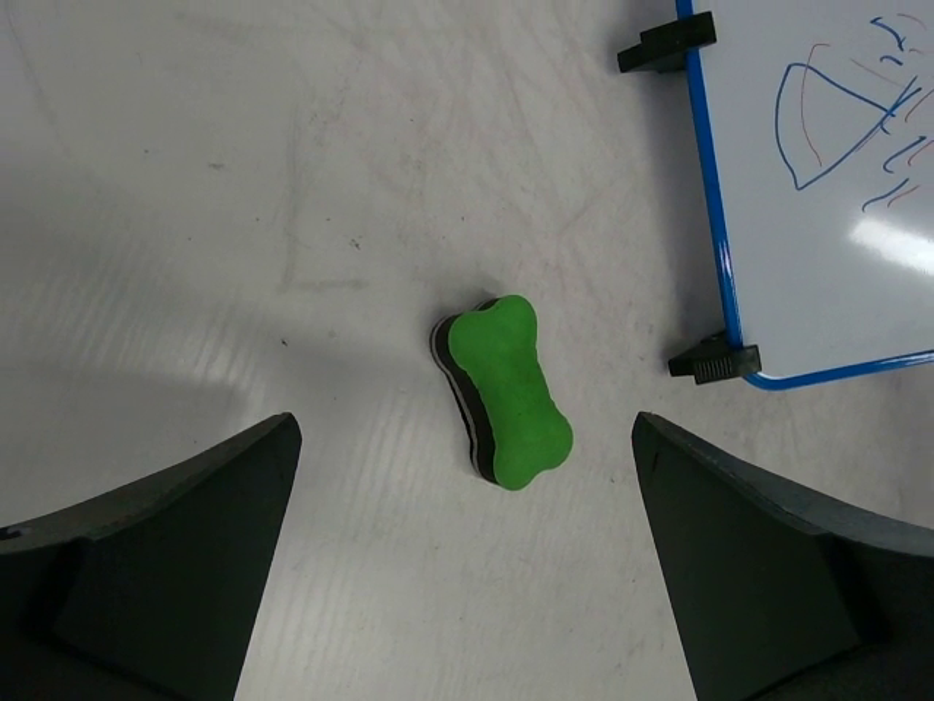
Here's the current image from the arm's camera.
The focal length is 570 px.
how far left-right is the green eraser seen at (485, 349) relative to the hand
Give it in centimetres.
Something like 0.7 cm right.
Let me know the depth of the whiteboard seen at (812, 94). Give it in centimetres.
It's about 24.9 cm away.
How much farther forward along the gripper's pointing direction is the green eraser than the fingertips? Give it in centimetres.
About 5.4 cm along the axis.
